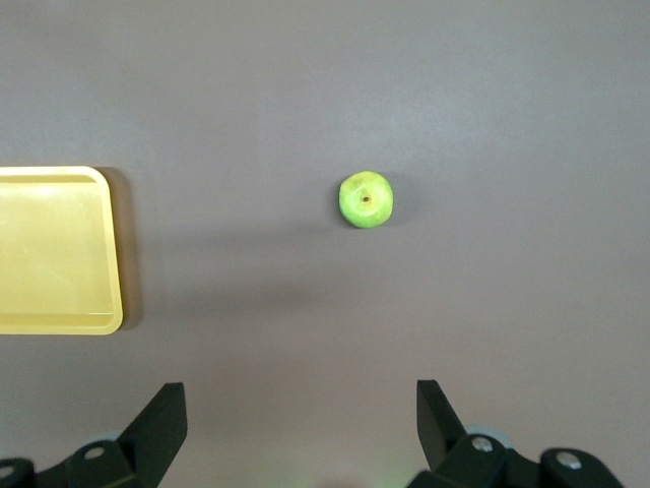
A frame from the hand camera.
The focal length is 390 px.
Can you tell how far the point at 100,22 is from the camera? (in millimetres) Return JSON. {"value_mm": 562}
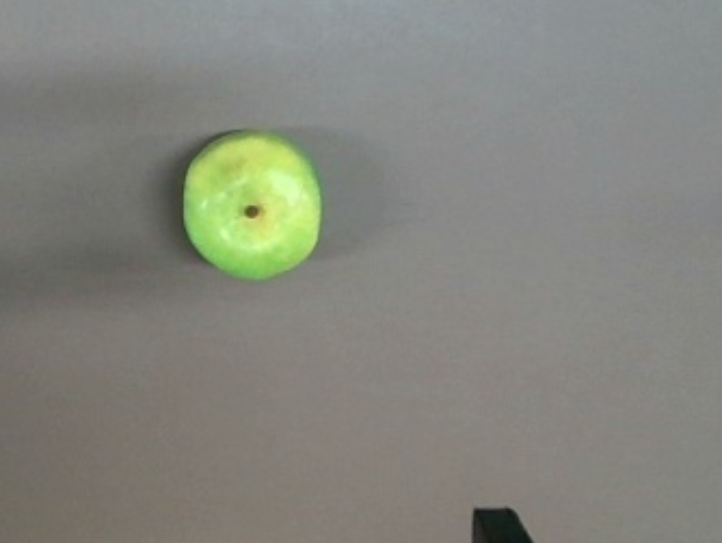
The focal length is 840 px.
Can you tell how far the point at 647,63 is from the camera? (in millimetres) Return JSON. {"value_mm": 506}
